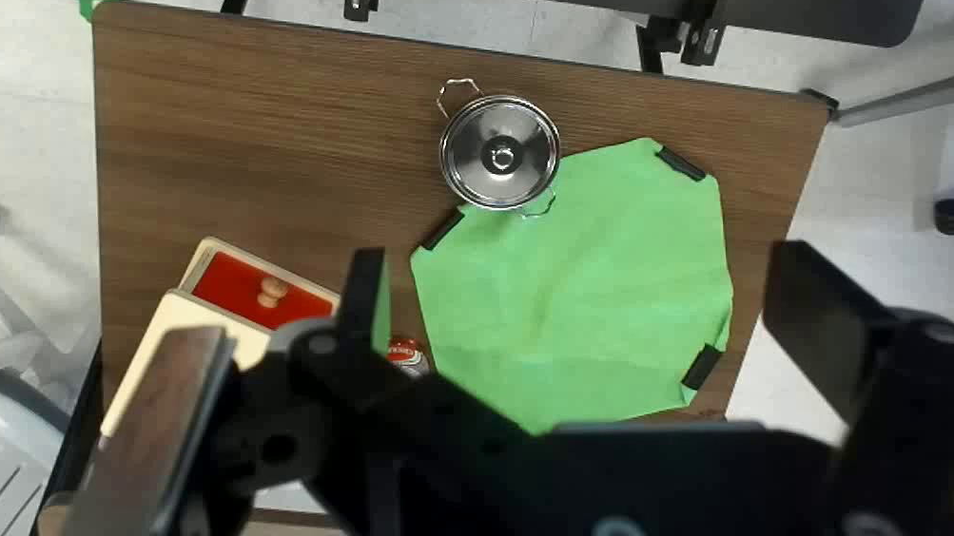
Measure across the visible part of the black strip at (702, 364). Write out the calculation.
Real span ~ 4.9 cm
Edges: (688, 387), (714, 348)
Span in the image = sqrt((714 - 688)**2 + (387 - 348)**2) = 47 px
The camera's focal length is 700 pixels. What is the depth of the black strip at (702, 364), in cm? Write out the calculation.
Distance = focal length * real span / span in the image = 700 * 4.9 / 47 = 73.0 cm
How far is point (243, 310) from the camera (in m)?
0.60
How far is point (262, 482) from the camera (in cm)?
10.9
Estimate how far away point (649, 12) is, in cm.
57.5
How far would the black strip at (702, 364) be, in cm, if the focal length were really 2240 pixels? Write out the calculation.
Distance = focal length * real span / span in the image = 2240 * 4.9 / 47 = 233.5 cm
